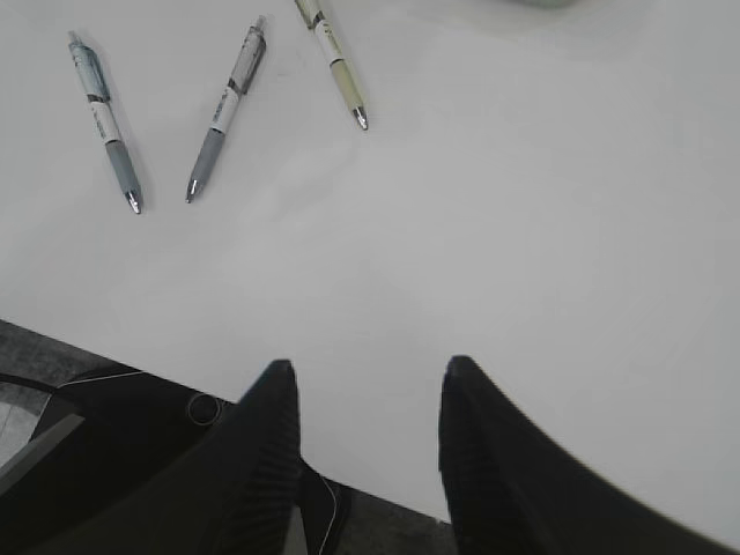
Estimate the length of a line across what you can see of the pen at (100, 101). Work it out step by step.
True size ≈ 14.6 cm
Endpoints: (77, 35), (140, 213)
Size in pixels = sqrt((140 - 77)^2 + (213 - 35)^2) = 189 px
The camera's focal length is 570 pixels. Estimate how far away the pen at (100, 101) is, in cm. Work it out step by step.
Distance = focal length * true size / size in pixels = 570 * 14.6 / 189 = 44.0 cm
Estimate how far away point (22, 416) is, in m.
1.061
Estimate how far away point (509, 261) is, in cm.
40.1
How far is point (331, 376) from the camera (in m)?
0.389
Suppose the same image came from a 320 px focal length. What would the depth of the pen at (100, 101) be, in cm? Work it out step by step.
Distance = focal length * true size / size in pixels = 320 * 14.6 / 189 = 24.7 cm
